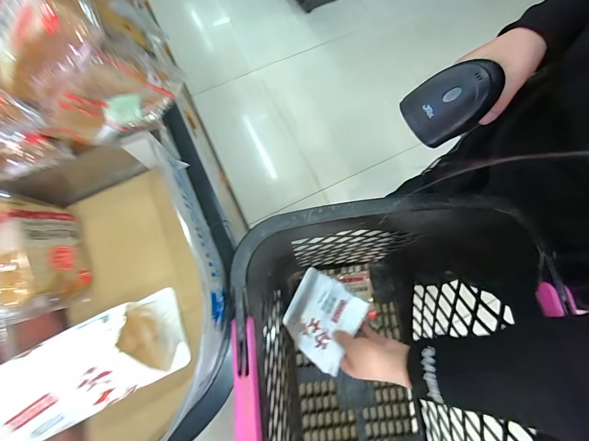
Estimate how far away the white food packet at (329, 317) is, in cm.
52.5
